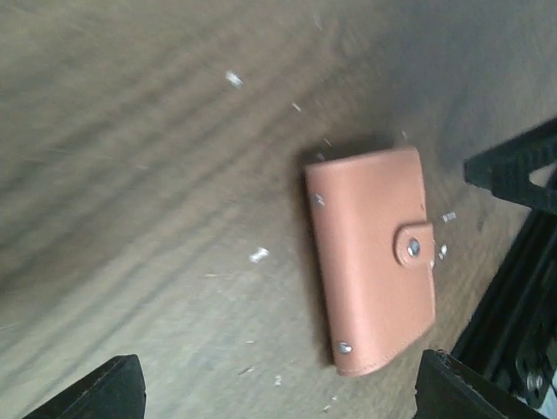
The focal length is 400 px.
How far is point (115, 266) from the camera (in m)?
0.147
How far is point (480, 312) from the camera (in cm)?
30.3
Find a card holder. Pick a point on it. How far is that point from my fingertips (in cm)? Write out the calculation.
Where the fingertips would meet: at (281, 378), depth ≈ 9.5 cm
Card holder: at (371, 227), depth ≈ 19.8 cm
Ahead = object depth - fingertip depth = 19.8 - 9.5 = 10.3 cm
Right of the fingertips ≈ 4.5 cm
Down from the fingertips ≈ -3.7 cm
Distance = √(ahead² + right² + down²) = √(10.3² + 4.5² + (-3.7)²) = 11.8 cm
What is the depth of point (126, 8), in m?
0.148
